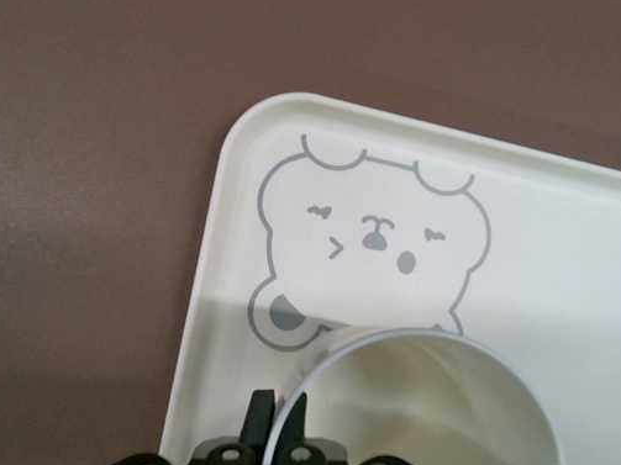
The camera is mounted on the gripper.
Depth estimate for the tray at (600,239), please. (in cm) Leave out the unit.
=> 22.2
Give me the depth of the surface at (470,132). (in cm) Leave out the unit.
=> 22.0
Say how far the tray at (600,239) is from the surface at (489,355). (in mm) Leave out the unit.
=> 120
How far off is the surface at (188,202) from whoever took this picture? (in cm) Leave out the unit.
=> 19.8
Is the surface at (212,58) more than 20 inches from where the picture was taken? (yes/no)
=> No
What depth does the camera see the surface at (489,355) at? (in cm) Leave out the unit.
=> 14.1
